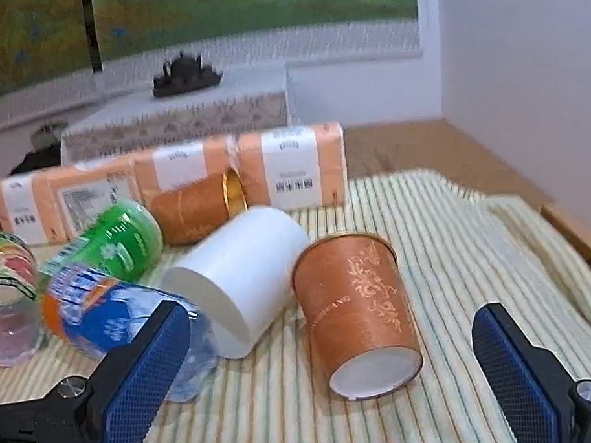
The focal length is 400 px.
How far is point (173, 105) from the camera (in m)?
1.077
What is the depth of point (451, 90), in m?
1.670
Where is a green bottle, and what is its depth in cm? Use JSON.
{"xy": [120, 245], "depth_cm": 30.2}
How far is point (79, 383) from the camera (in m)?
0.066
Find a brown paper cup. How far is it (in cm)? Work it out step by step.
Location: (347, 283)
Opposite edges: (307, 328), (407, 300)
Span in pixels = sqrt((407 - 307)^2 + (328 - 300)^2) = 104 px
Physical span: about 5.8 cm
Distance from the camera = focal length * physical span / span in pixels = 400 * 5.8 / 104 = 22.3 cm
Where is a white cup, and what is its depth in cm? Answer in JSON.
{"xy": [235, 274], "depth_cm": 22.7}
